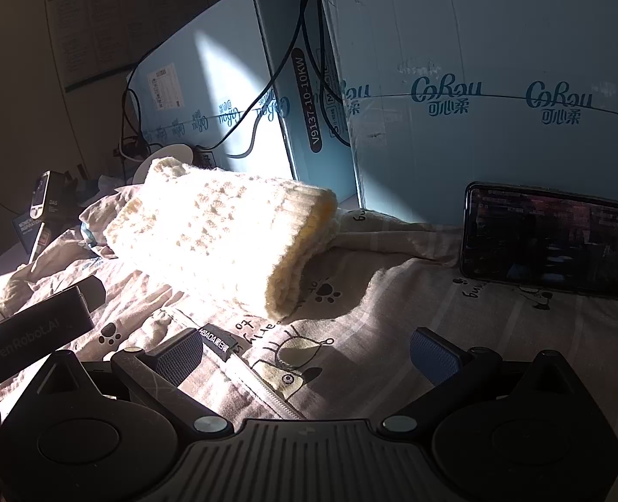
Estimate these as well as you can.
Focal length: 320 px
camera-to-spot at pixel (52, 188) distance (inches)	15
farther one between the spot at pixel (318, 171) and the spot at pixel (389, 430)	spot at pixel (318, 171)
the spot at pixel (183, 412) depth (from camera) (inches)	2
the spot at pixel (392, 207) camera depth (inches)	11
